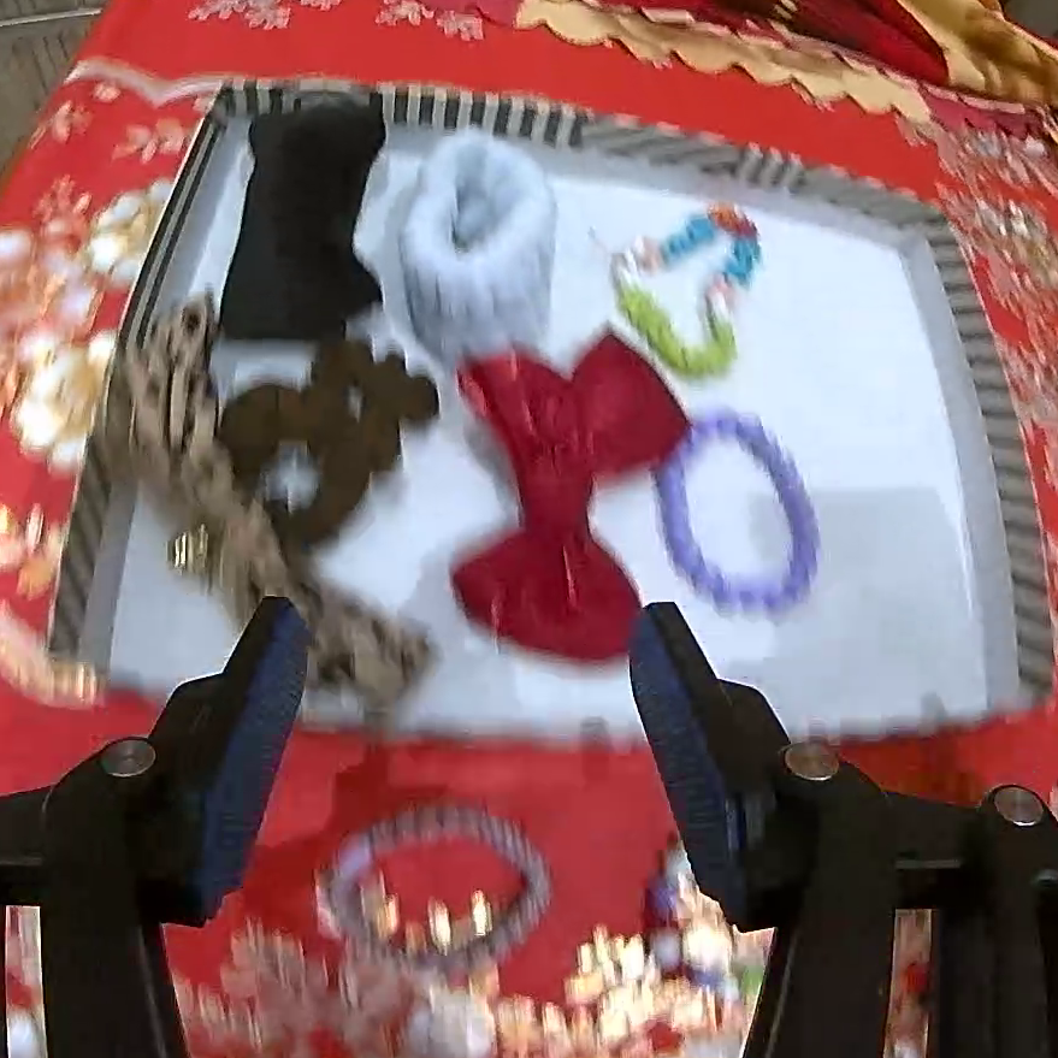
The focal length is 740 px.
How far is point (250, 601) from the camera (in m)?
0.202
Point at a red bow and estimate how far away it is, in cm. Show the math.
Pixel: (544, 587)
Endpoints: (564, 654), (574, 369)
Size in pixels = sqrt((574 - 564)^2 + (654 - 369)^2) = 285 px
True size: about 9.0 cm
Depth = focal length * true size / size in pixels = 740 * 9.0 / 285 = 23.4 cm
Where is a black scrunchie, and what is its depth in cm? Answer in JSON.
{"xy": [296, 283], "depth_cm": 23.4}
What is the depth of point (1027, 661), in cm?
20.8
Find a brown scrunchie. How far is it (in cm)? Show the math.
Pixel: (356, 402)
Endpoints: (248, 493), (411, 373)
Size in pixels = sqrt((411 - 248)^2 + (493 - 373)^2) = 202 px
True size: about 6.4 cm
Depth = focal length * true size / size in pixels = 740 * 6.4 / 202 = 23.4 cm
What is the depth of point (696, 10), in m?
0.372
